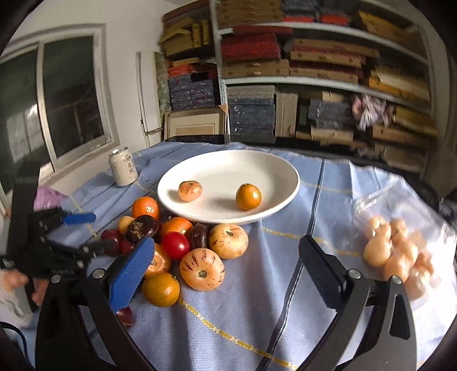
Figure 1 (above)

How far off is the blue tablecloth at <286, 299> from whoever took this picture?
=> 14.3cm
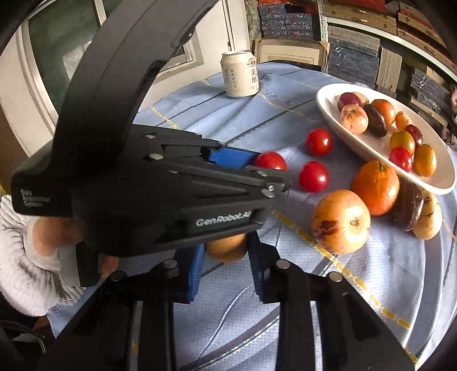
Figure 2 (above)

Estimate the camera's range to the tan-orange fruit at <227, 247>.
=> 10.1cm
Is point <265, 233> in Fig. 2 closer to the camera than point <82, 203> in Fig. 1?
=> Yes
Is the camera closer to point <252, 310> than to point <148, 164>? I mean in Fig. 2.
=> No
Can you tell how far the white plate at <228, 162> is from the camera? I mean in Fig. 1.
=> 41.1cm
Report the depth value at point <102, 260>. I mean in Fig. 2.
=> 9.4cm
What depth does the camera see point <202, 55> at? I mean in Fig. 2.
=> 105.5cm
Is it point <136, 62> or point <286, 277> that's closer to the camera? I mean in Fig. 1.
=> Point <286, 277>
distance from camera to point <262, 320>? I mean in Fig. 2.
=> 8.5cm
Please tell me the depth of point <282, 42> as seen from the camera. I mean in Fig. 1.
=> 100.0cm
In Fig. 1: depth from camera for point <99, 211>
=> 30.0cm
